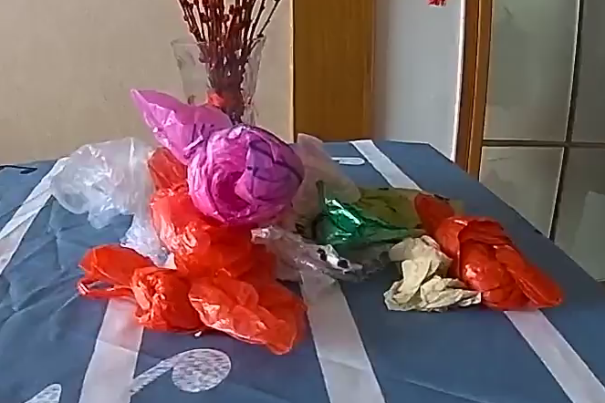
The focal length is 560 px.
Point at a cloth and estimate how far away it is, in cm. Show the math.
Position in the image: (422, 286)
Opposite edges: (432, 240), (432, 310)
Size in the image = 310 - 240 = 70 px
True size: about 4.6 cm
Distance from the camera = focal length * true size / size in the image = 560 * 4.6 / 70 = 36.8 cm
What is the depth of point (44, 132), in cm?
102.3
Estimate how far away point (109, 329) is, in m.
0.34
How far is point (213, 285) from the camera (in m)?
0.33
